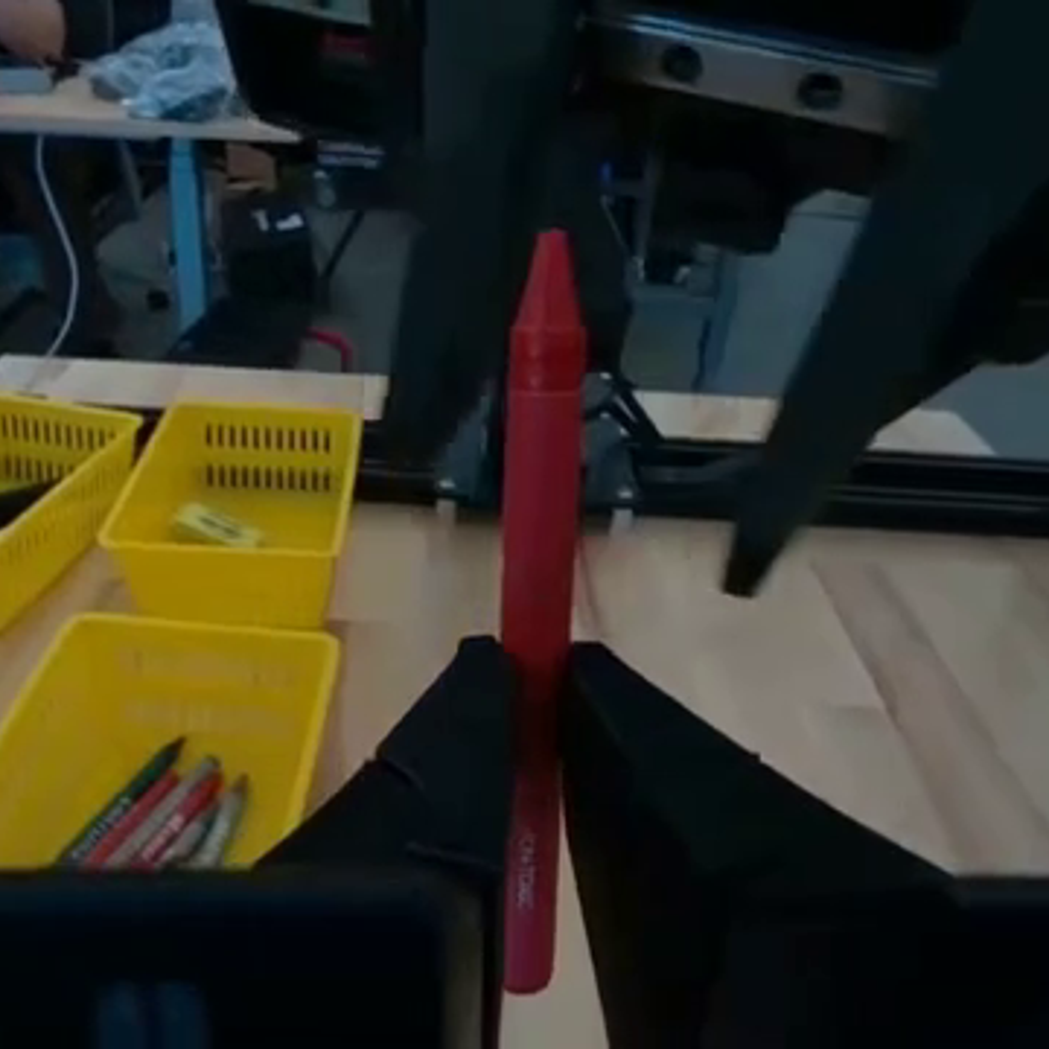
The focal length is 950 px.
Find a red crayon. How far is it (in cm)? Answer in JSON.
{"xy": [534, 584], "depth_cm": 10.0}
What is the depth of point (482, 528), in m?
0.57
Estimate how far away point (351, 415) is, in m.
0.56
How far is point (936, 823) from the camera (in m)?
0.40
